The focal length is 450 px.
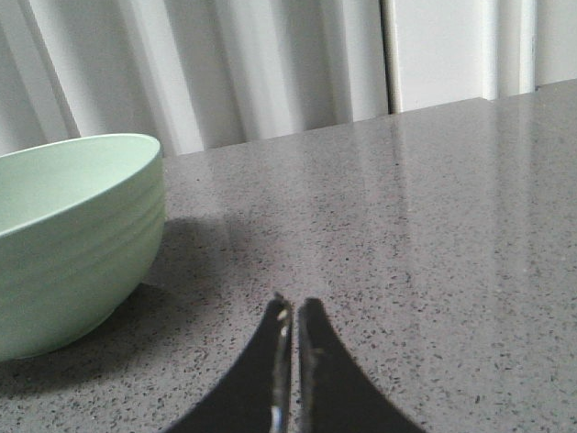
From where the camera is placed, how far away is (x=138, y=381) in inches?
9.34

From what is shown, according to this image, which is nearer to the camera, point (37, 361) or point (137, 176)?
point (137, 176)

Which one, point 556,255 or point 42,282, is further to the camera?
point 556,255

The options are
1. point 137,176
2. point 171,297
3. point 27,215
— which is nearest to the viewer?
point 137,176

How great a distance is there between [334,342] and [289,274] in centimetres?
21.3

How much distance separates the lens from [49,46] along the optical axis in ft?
1.964

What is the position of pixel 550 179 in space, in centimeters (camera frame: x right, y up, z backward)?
(20.8, 3.0, -35.7)

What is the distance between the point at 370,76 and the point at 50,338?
509mm

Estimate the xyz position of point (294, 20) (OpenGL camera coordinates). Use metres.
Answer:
(0.008, 0.257, -0.588)

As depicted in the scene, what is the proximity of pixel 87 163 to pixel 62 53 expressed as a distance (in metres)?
0.325

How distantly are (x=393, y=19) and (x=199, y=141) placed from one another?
30.8cm

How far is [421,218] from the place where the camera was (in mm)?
339

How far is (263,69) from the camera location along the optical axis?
0.617 meters

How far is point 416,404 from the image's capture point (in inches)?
7.61

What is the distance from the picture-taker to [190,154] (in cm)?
63.2

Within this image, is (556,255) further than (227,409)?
Yes

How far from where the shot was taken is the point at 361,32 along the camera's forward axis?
0.586m

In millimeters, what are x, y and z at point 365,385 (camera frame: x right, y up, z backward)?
(13, -28, -76)

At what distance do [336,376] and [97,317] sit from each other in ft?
0.716

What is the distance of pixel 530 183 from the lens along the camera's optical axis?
0.359 meters

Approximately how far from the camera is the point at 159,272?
339 mm

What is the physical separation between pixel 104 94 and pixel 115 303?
448 mm

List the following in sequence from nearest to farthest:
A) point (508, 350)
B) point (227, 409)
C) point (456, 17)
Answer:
point (227, 409) < point (508, 350) < point (456, 17)
